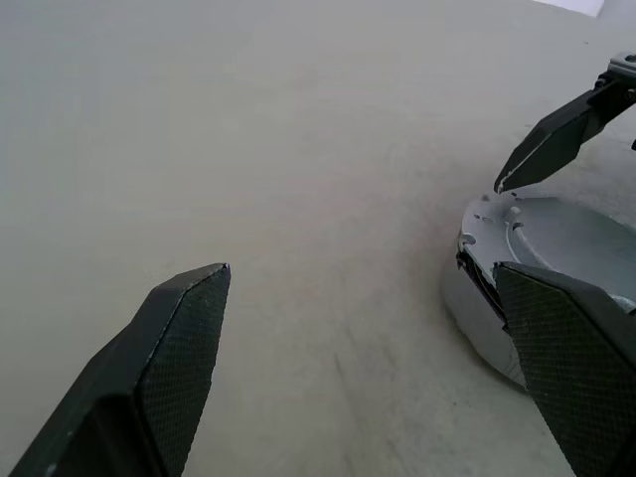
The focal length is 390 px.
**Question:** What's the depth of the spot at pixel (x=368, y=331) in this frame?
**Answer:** around 159 millimeters

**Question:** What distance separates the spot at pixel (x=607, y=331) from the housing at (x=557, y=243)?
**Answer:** around 105 millimeters

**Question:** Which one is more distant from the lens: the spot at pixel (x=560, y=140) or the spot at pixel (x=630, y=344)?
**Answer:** the spot at pixel (x=560, y=140)

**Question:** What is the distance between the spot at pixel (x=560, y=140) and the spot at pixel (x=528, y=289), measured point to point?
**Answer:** around 117 millimeters

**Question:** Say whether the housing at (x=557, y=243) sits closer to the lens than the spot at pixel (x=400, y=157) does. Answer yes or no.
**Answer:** yes

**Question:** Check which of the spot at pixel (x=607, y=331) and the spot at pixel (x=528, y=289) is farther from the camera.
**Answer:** the spot at pixel (x=528, y=289)

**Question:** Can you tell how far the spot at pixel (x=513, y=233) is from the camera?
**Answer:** around 159 millimeters

